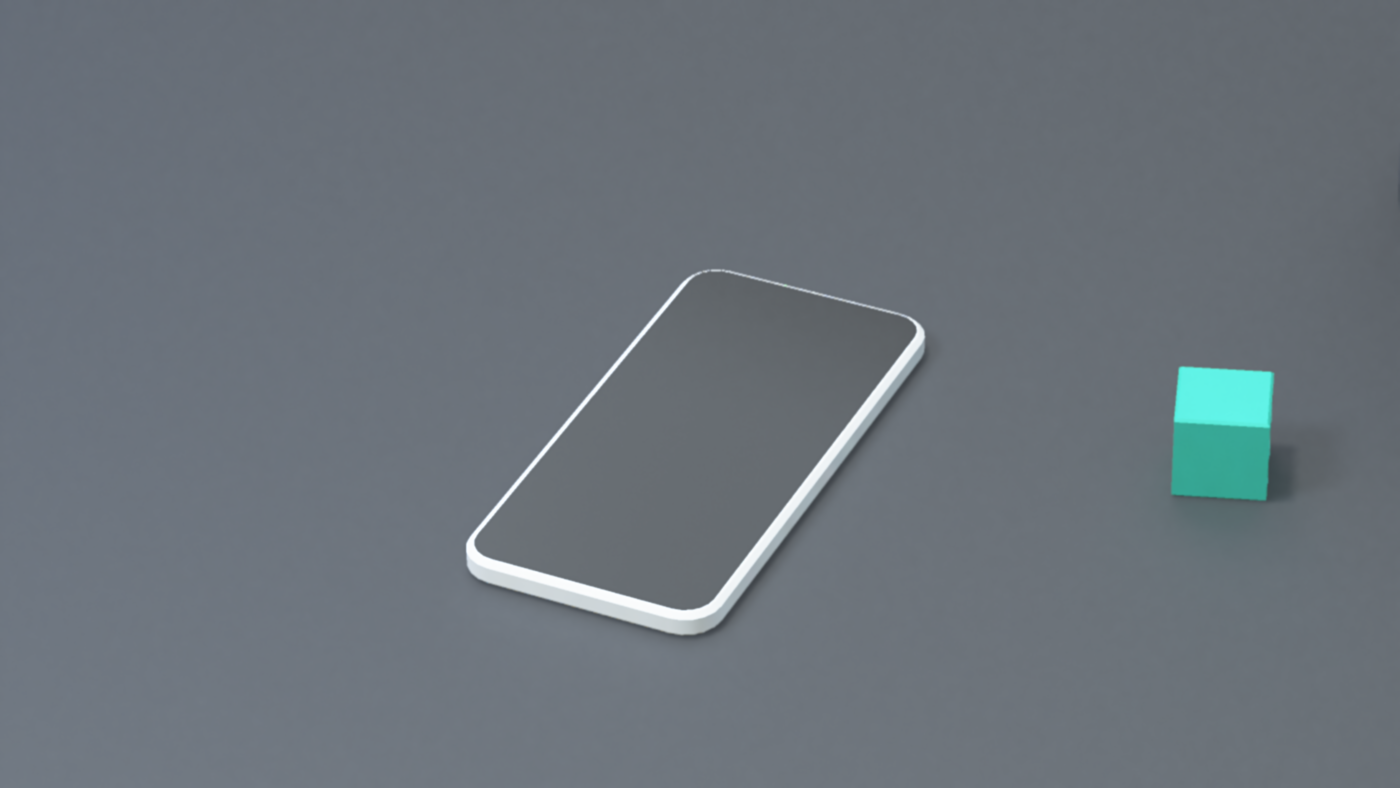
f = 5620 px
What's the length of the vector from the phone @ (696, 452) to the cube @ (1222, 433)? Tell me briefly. From the phone @ (696, 452) to the cube @ (1222, 433) it is 0.15 m.
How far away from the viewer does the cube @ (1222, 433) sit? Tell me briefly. The cube @ (1222, 433) appears at a camera distance of 1.57 m.
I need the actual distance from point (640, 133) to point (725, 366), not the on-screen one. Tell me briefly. Point (640, 133) and point (725, 366) sit about 0.14 m from each other.
